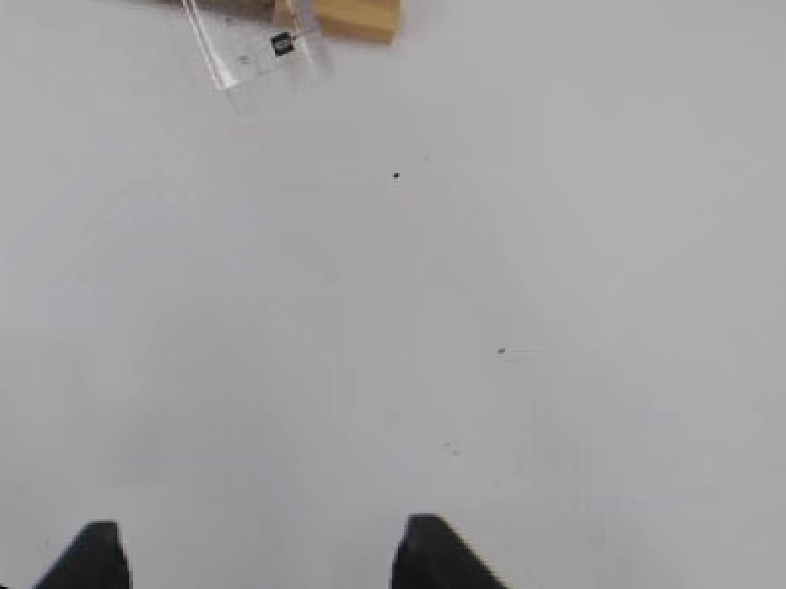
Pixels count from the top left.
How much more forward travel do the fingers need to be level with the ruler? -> 0.173 meters.
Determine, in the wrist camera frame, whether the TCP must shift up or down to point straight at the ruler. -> It's up.
